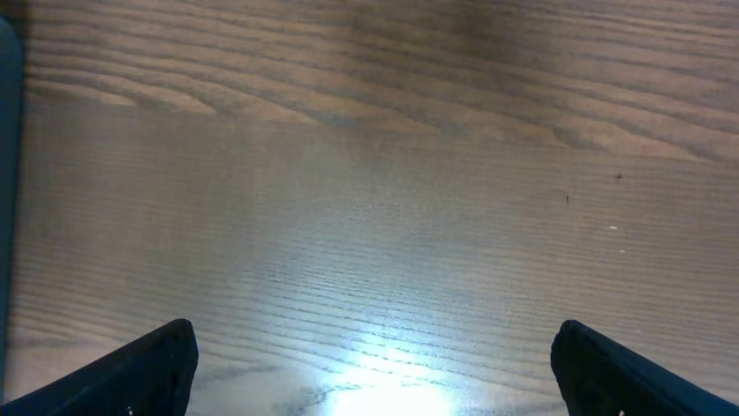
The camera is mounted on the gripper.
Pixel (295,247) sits 27.3 centimeters from the camera.
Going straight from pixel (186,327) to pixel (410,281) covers 19.3 centimeters.
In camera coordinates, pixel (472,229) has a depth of 26.6 centimeters.
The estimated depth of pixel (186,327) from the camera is 9.2 centimeters.
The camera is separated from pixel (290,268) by 27.4 centimeters.
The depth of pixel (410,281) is 27.0 centimeters.
